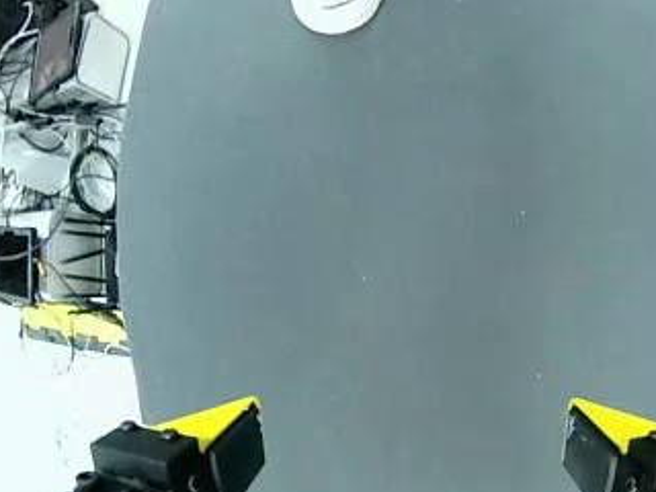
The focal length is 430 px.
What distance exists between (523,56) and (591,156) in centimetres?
10.2

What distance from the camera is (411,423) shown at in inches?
12.56

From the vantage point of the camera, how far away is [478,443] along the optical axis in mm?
307

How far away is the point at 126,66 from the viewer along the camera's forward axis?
1.163 meters

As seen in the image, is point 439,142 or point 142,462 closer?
point 142,462

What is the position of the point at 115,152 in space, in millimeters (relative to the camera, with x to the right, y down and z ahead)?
(-630, -263, 1134)

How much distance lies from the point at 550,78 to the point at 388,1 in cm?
15.6

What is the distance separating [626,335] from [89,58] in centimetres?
130.3

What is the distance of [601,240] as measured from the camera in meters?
0.291

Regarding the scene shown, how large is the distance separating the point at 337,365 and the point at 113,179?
1.073 m

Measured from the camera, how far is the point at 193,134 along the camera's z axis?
14.34 inches

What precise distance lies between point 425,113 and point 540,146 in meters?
0.096

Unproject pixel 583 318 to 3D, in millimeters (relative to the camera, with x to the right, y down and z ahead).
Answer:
(198, 59, 293)

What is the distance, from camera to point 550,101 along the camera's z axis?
0.301m

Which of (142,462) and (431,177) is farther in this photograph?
(431,177)

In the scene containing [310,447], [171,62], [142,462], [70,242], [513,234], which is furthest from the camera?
[70,242]

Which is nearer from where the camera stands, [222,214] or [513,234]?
[513,234]

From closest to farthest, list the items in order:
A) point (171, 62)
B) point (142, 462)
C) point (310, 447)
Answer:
point (142, 462), point (310, 447), point (171, 62)

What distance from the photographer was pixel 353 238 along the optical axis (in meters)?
0.332

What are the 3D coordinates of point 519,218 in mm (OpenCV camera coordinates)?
(146, -21, 306)

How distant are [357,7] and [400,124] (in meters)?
0.107

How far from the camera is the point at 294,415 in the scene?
1.113 ft

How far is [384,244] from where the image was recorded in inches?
12.86
